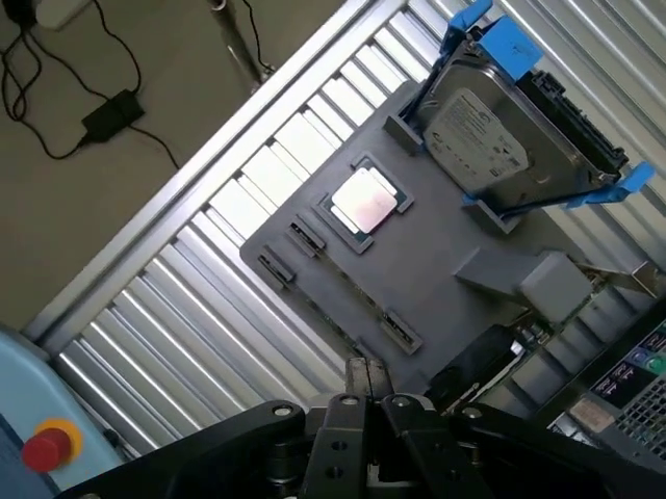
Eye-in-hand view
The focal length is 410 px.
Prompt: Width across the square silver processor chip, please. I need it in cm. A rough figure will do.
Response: Approximately 5 centimeters.

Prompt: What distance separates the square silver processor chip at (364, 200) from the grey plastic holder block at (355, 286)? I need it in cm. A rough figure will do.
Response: 7 centimeters

